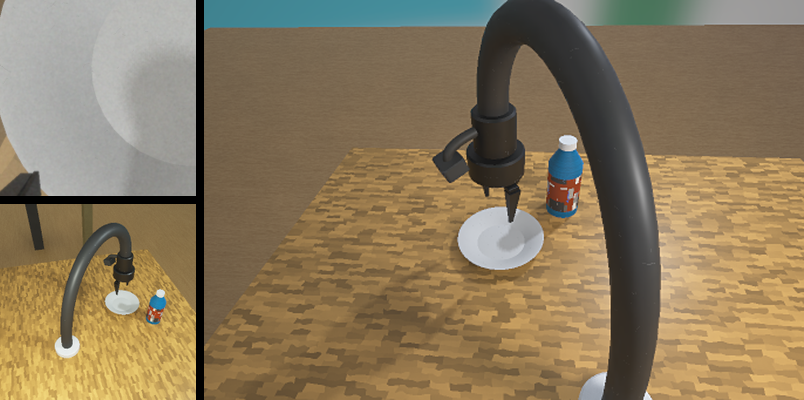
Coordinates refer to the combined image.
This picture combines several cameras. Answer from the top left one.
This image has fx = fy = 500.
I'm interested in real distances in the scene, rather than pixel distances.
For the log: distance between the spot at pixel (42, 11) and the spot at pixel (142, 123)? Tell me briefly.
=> 0.061 meters or so.
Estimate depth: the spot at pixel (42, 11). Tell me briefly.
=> Roughly 0.183 meters from the viewpoint.
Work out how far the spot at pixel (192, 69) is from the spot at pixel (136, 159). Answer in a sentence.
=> I'd say 0.046 meters.
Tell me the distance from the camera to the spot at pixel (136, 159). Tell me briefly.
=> About 0.212 meters from the camera.
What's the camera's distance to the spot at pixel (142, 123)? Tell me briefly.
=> About 0.207 meters.
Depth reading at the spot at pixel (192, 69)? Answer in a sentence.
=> I'd estimate 0.195 meters.
